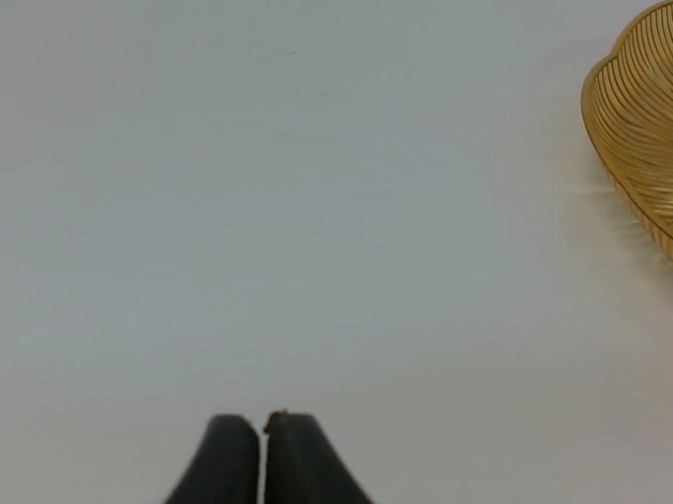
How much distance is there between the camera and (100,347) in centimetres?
31.5

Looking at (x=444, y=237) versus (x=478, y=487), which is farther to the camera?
(x=444, y=237)

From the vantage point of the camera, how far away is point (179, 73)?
0.460 meters

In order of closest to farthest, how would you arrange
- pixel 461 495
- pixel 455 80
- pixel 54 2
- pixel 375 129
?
pixel 461 495, pixel 375 129, pixel 455 80, pixel 54 2

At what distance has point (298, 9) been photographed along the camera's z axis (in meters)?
0.513

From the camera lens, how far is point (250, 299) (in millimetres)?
335

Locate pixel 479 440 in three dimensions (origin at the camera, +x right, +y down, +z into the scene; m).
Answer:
(0.045, 0.060, 0.288)

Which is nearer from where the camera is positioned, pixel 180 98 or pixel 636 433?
pixel 636 433

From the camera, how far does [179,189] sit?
38.6 centimetres

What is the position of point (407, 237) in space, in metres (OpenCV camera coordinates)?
(0.028, -0.006, 0.362)

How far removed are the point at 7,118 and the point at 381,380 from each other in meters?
0.244

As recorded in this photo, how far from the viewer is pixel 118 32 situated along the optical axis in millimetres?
495

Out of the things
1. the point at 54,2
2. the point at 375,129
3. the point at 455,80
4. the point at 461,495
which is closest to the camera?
the point at 461,495

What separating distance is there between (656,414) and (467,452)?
0.063 meters

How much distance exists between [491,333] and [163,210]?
0.479 ft

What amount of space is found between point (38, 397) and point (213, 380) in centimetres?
6.0

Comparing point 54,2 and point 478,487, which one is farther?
point 54,2

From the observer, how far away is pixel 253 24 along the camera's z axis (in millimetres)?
500

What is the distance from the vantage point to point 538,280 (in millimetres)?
343

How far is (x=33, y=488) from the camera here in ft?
0.888

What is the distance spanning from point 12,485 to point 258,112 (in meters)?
0.224

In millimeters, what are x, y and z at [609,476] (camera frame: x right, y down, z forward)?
(82, 68, 278)

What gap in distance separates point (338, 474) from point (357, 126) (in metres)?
0.337
